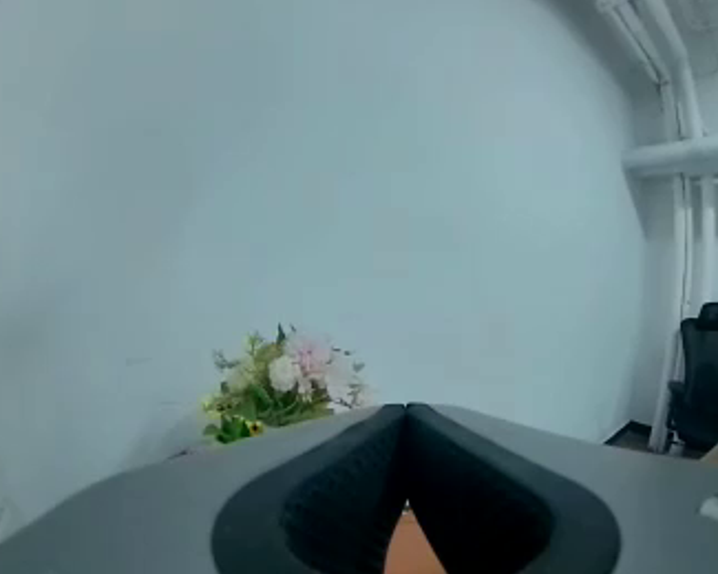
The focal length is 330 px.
direct distance the spot at pixel (564, 332)–the spot at pixel (670, 341) (metres)	1.08
camera depth of the spot at pixel (564, 332) (metres)	1.34
straight-line distance the spot at pixel (703, 363) to the spot at pixel (299, 341) (metres)	2.22
the spot at pixel (299, 341) distance to camera (metres)	0.47
